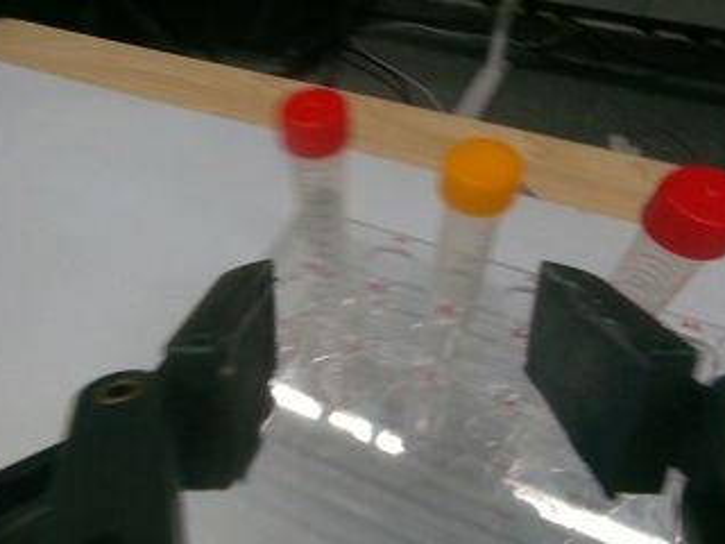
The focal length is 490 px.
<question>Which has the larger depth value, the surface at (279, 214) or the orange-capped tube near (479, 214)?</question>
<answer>The surface at (279, 214).</answer>
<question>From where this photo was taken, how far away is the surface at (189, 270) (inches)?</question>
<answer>10.3 inches.</answer>
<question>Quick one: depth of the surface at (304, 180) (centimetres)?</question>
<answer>14.5 centimetres.</answer>
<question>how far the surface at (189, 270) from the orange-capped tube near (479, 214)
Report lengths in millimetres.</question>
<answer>182 millimetres.</answer>
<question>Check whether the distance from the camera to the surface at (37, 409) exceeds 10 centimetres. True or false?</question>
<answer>True.</answer>
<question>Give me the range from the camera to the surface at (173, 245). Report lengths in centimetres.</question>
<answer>27.3 centimetres.</answer>
